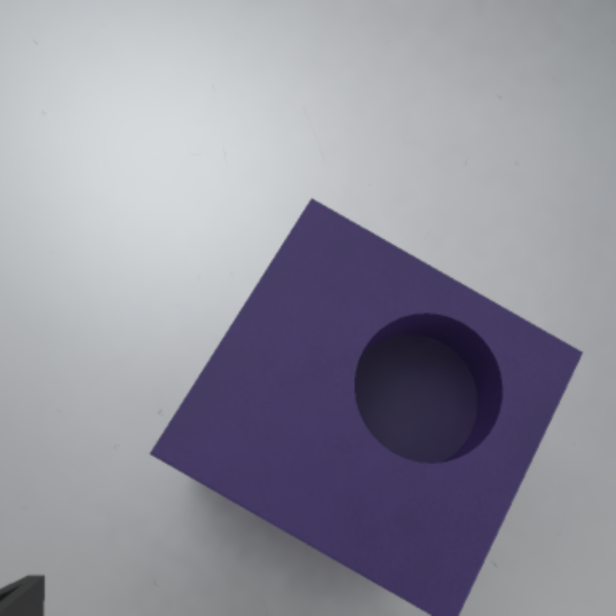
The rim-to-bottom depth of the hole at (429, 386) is 2.1 cm.
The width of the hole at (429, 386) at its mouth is 3.2 cm.
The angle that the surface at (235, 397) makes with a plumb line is 90 degrees.
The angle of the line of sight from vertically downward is 15 degrees.
